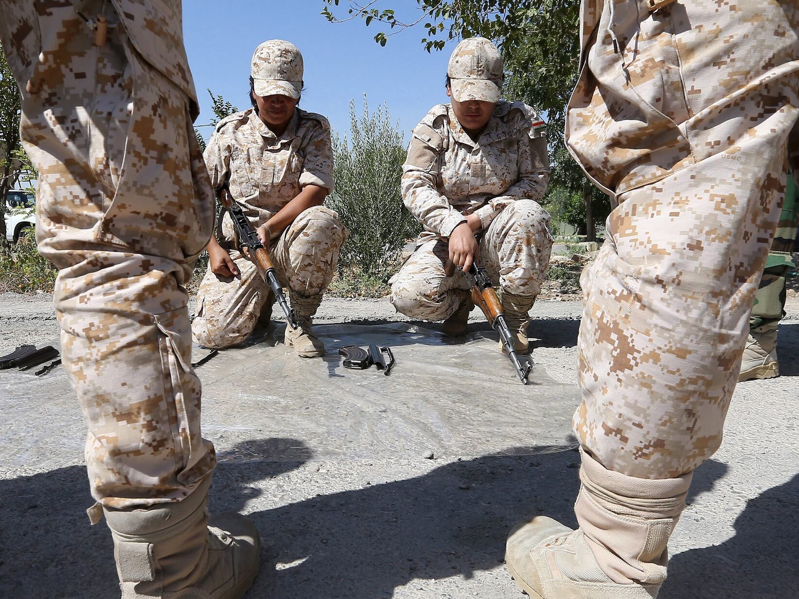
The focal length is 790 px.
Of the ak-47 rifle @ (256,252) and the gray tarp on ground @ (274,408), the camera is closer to the gray tarp on ground.
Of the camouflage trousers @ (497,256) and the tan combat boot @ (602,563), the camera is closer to the tan combat boot.
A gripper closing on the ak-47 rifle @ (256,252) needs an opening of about 7.2 centimeters.
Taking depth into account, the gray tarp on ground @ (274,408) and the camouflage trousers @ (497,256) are 105.3 centimeters apart.
